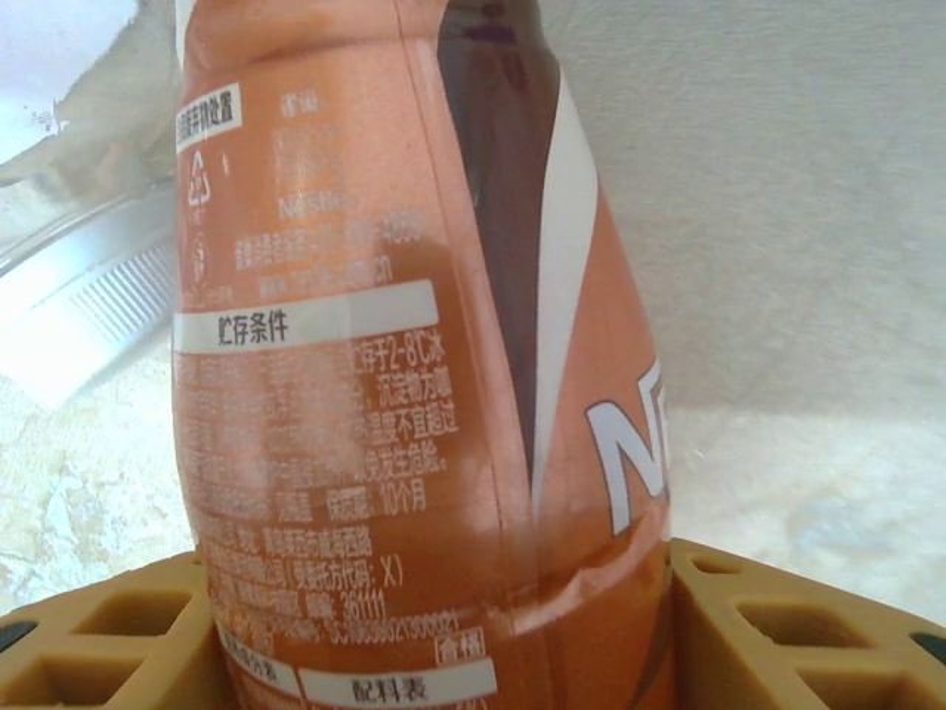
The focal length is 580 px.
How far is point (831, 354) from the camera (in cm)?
11.1
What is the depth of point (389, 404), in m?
0.06
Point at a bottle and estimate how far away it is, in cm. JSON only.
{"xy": [419, 385], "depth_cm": 5.7}
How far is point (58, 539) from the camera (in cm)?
14.9
